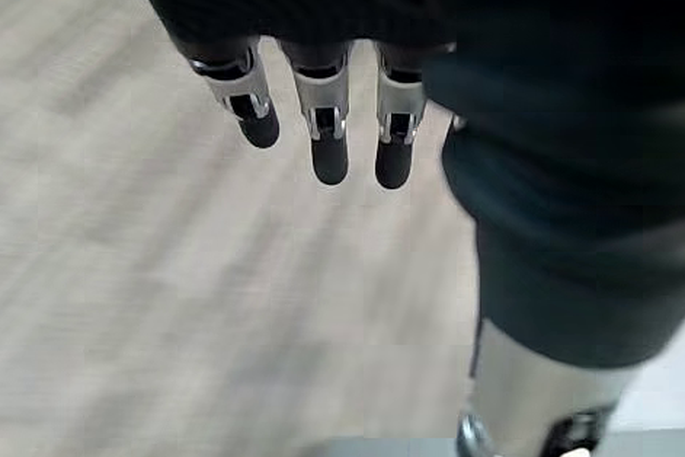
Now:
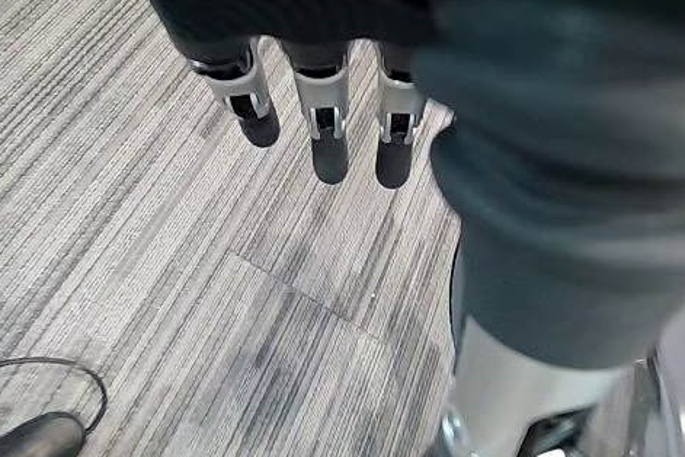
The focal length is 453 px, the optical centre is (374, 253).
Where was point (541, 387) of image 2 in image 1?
on the gripper
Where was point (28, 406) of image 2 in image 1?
out of view
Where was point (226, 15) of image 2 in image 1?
on the gripper
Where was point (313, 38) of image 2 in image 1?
on the gripper
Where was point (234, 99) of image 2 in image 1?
on the gripper
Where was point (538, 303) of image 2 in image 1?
on the gripper
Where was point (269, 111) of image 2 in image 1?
on the gripper
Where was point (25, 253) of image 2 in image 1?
out of view
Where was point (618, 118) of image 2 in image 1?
on the gripper
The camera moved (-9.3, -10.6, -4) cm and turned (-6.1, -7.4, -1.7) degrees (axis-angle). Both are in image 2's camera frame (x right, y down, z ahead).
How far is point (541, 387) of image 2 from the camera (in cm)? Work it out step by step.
Same point in image 1: it moves with the camera, so can't triangulate
Estimated depth ≈ 7.8 cm
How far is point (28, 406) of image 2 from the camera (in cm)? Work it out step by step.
Same point in image 1: out of view, so can't triangulate
Estimated depth ≈ 50.3 cm
